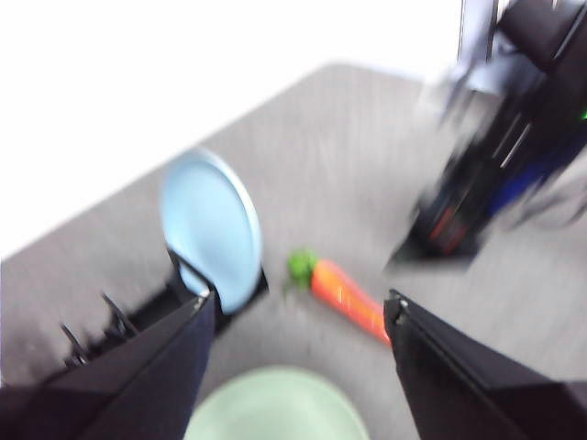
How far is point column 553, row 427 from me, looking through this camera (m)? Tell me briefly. Measured from the camera, point column 553, row 427 is 0.06 m away.
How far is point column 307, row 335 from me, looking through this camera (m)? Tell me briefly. Measured from the camera, point column 307, row 335 is 0.52 m away.
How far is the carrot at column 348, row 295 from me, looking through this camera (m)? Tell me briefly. Measured from the camera, the carrot at column 348, row 295 is 0.52 m away.
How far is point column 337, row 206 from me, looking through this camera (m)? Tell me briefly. Measured from the camera, point column 337, row 206 is 0.68 m away.
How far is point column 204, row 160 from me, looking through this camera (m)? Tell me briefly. Measured from the camera, point column 204, row 160 is 0.52 m away.
